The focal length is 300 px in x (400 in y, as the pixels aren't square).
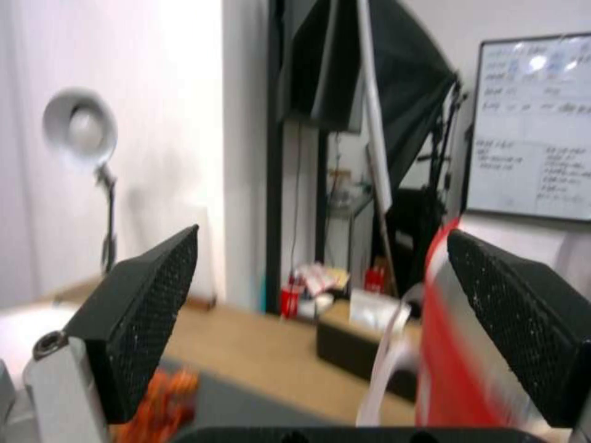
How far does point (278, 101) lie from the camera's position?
845mm

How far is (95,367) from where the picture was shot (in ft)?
0.22

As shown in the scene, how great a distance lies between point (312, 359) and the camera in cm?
66.6

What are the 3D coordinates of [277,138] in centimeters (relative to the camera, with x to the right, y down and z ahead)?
(-5.7, -18.7, 88.9)

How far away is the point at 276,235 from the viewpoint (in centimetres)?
94.8

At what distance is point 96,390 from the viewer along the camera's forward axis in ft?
0.22

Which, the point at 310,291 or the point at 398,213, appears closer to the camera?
the point at 310,291

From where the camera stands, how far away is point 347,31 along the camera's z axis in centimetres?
119.0

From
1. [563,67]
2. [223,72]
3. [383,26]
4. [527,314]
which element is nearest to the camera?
[527,314]

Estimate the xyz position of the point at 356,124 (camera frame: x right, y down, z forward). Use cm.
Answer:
(28.6, -35.1, 143.4)

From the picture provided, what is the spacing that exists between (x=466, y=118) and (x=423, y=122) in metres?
1.40

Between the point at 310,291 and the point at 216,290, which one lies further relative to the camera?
the point at 310,291

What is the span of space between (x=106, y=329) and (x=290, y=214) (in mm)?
1117

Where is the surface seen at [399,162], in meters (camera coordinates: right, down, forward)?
(0.415, -0.182, 1.206)

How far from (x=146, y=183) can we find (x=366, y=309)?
715 millimetres

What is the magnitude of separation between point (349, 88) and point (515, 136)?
1590 millimetres

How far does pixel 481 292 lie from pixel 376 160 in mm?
1119

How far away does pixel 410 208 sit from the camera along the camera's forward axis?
2534mm

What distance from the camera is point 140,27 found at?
33.61 inches

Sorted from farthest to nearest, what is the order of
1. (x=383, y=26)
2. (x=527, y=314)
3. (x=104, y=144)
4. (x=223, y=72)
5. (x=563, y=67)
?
(x=563, y=67) > (x=383, y=26) > (x=223, y=72) > (x=104, y=144) > (x=527, y=314)

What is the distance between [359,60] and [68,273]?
1.35 metres

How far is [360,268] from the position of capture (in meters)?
2.27

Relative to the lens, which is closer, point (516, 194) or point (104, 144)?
point (104, 144)
